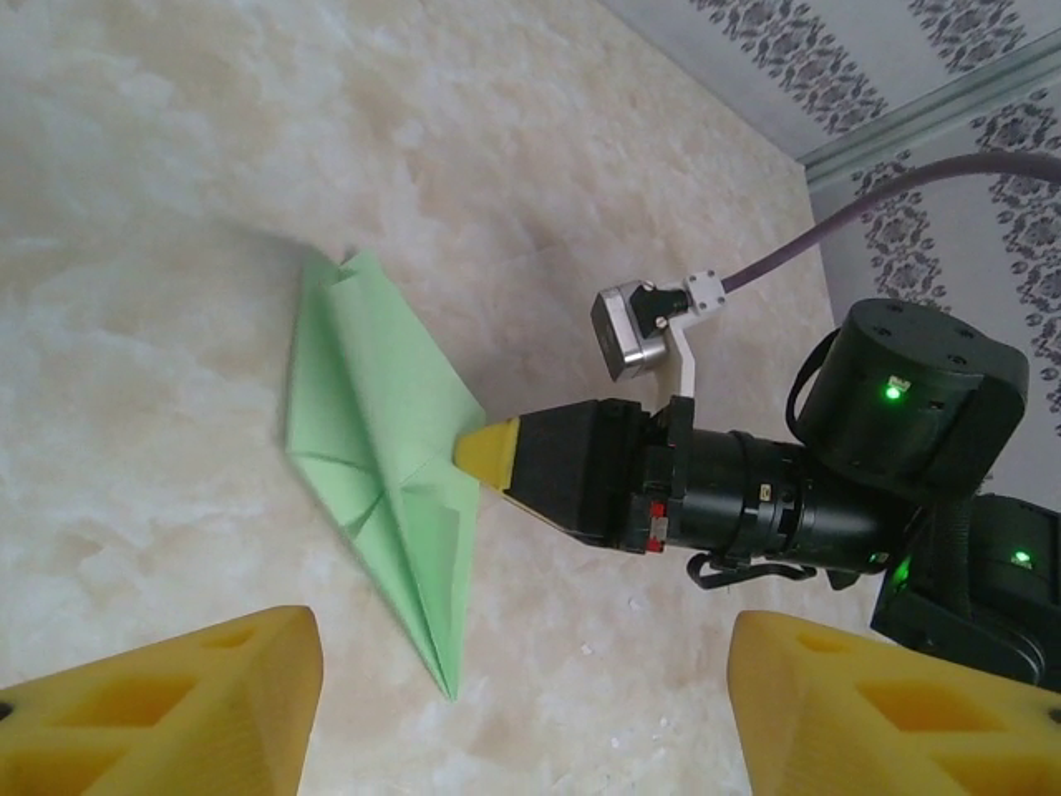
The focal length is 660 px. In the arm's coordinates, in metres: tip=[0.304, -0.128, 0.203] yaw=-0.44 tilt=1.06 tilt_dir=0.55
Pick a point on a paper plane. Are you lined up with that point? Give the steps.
Paper plane: pixel (373, 415)
Going straight down, the gripper lands at: (134, 641)
Gap right in the image ≈ 0.080 m
Gap up in the image ≈ 0.101 m
Image right, in the arm's axes = (cos(yaw), sin(yaw)) = (cos(-0.44), sin(-0.44)) = (0.905, -0.426)
Image up, in the arm's axes = (-sin(yaw), cos(yaw)) = (0.426, 0.905)
Move = gap right · image right + gap up · image up = 0.080 · (0.905, -0.426) + 0.101 · (0.426, 0.905) = (0.115, 0.057) m
New position = tip + move = (0.304, -0.128) + (0.115, 0.057) = (0.419, -0.071) m
Distance to move = √(0.115² + 0.057²) = 0.128 m
Lined up (within 0.02 m)? 0.128 ≥ 0.02, so no
